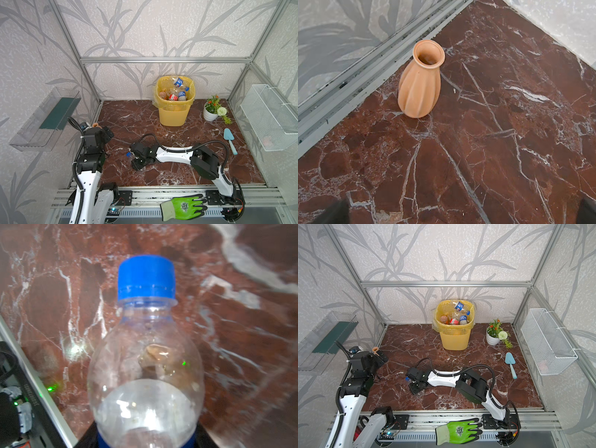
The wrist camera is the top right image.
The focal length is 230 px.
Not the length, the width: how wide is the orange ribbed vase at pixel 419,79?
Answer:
5.2 cm
